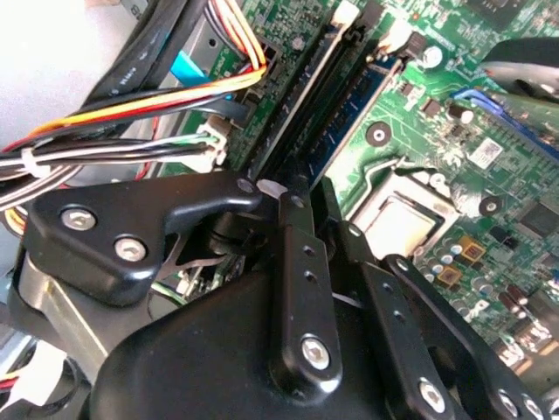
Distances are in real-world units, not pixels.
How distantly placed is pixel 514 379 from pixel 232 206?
8.9 centimetres

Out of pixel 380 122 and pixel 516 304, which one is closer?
pixel 380 122

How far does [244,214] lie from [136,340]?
0.06m

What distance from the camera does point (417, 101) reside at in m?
0.16

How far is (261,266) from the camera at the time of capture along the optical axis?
10.3cm

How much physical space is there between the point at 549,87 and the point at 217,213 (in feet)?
0.35

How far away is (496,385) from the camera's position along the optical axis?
0.08 metres

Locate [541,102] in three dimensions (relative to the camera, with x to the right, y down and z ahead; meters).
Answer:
(0.084, -0.033, 0.109)

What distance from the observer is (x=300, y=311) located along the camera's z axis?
73mm

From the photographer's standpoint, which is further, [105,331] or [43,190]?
[43,190]

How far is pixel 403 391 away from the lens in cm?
6.6

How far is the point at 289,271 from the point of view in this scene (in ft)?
0.27

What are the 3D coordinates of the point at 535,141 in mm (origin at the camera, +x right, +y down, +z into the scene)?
(116, -30, 154)

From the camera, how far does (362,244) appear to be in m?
0.12

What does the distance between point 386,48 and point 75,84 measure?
0.14 metres

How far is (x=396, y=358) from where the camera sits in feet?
0.24

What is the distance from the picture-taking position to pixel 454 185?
0.17 metres

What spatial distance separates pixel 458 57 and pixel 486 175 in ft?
0.20

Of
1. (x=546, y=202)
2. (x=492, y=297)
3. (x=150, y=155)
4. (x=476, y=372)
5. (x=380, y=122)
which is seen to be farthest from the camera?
(x=492, y=297)

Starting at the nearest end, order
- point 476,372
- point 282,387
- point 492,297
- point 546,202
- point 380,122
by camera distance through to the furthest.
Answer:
1. point 282,387
2. point 476,372
3. point 380,122
4. point 546,202
5. point 492,297

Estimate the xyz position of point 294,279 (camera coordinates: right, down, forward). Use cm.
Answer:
(0.4, 1.7, 8.1)

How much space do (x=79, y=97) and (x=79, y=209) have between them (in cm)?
11.9

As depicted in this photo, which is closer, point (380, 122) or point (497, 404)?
point (497, 404)
